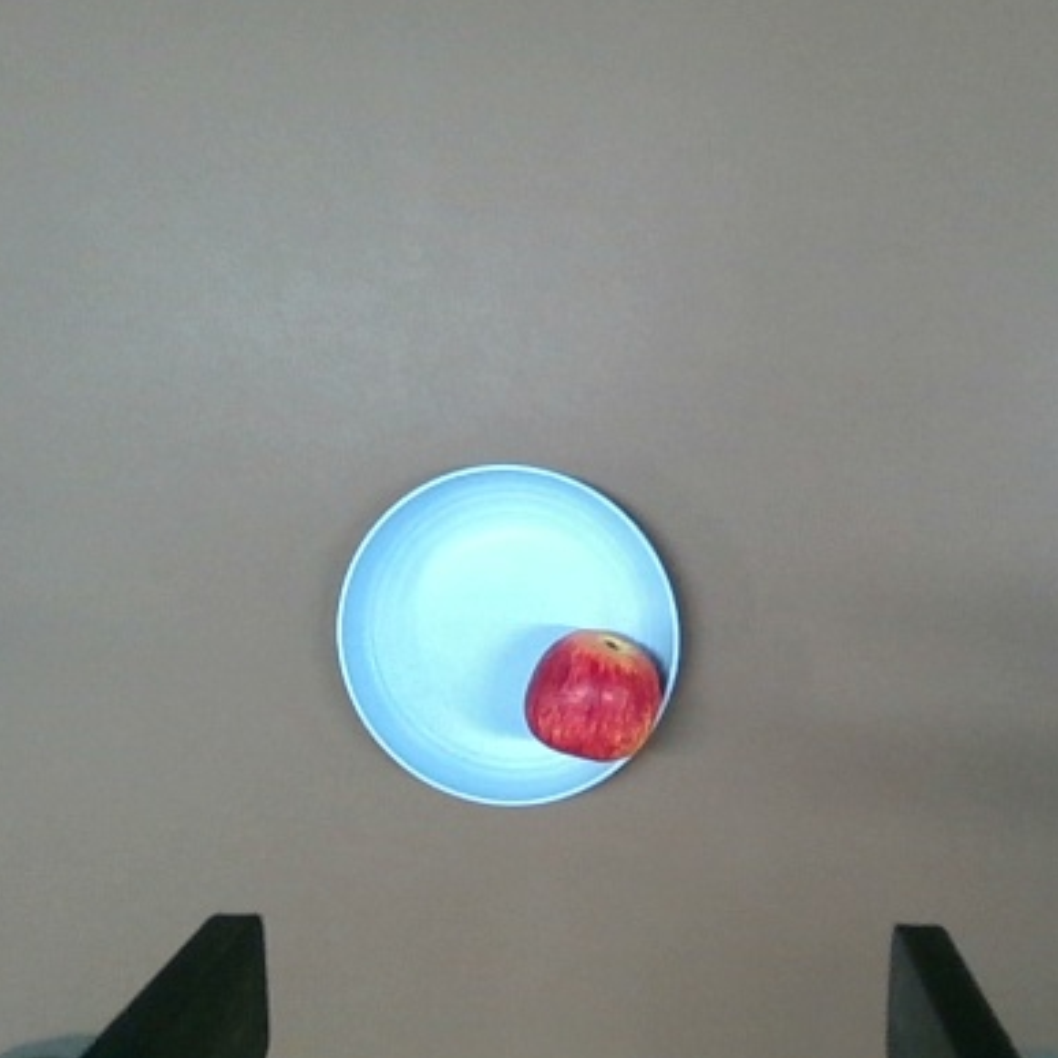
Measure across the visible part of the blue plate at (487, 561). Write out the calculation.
Real size ≈ 19.7 cm
Edge pixels: (411, 769), (601, 495)
Apparent size = √((601 − 411)² + (769 − 495)²) = 333 px
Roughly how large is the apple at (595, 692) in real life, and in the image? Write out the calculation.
Real size ≈ 7.0 cm
Edge pixels: (575, 755), (615, 633)
Apparent size = √((615 − 575)² + (755 − 633)²) = 128 px
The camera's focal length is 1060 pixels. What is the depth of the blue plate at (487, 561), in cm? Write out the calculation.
Depth = focal length × real size / apparent size = 1060 × 19.7 / 333 = 62.7 cm
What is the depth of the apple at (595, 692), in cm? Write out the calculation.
Depth = focal length × real size / apparent size = 1060 × 7.0 / 128 = 58.0 cm
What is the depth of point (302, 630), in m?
0.643
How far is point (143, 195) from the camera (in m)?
0.615
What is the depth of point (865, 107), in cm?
58.6
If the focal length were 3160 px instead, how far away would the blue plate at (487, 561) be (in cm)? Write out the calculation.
Depth = focal length × real size / apparent size = 3160 × 19.7 / 333 = 186.9 cm
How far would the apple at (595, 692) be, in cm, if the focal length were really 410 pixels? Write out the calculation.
Depth = focal length × real size / apparent size = 410 × 7.0 / 128 = 22.4 cm
